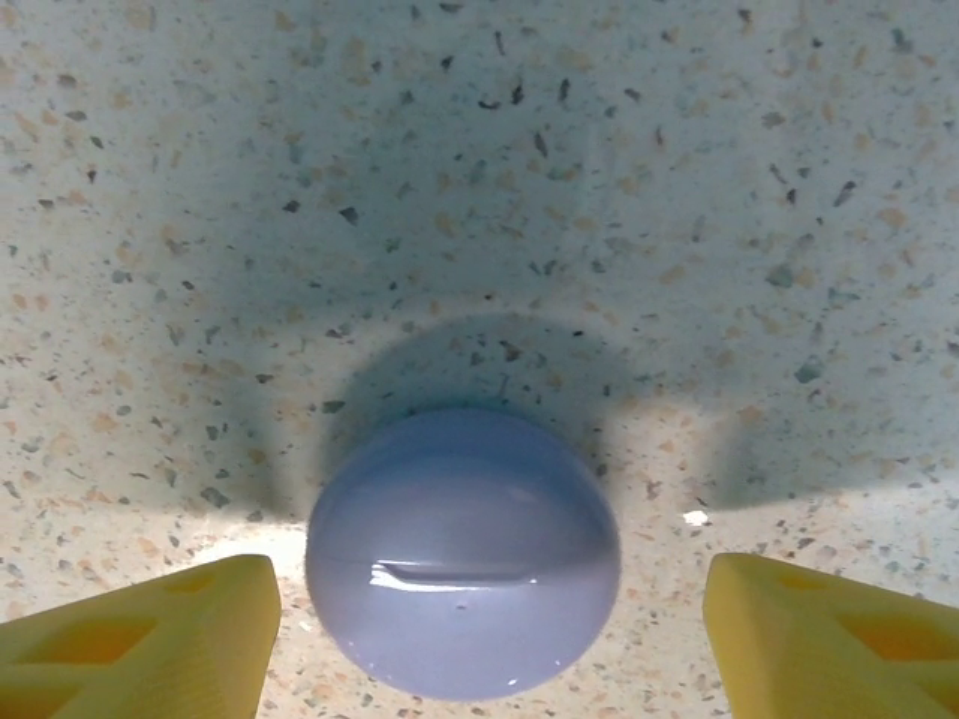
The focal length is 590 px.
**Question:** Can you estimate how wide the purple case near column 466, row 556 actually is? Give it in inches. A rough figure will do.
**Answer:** 2

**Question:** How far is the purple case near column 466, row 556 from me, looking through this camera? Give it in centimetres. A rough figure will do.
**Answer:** 8

